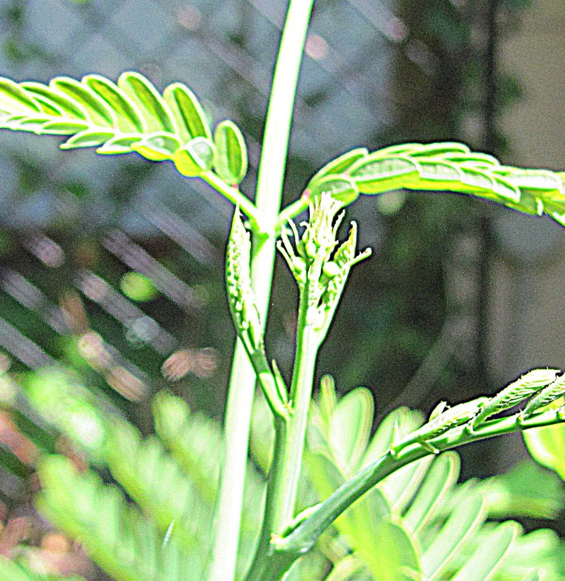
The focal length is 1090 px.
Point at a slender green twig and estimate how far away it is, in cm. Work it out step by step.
Pixel: (234, 197)
Edges: (205, 171), (260, 226)
Size in the image = sqrt((260 - 205)^2 + (226 - 171)^2) = 78 px
Physical size ≈ 1.2 cm
Distance = focal length * physical size / size in the image = 1090 * 1.2 / 78 = 16.8 cm
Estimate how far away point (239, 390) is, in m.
0.156
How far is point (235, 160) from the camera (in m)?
0.167
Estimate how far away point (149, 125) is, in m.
0.166
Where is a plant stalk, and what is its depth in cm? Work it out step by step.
Pixel: (287, 444)
Edges: (260, 579), (306, 286)
Size in the image = sqrt((306 - 260)^2 + (579 - 286)^2) = 297 px
Physical size ≈ 3.8 cm
Distance = focal length * physical size / size in the image = 1090 * 3.8 / 297 = 13.9 cm
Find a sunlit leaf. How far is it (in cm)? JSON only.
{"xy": [230, 153], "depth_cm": 16.7}
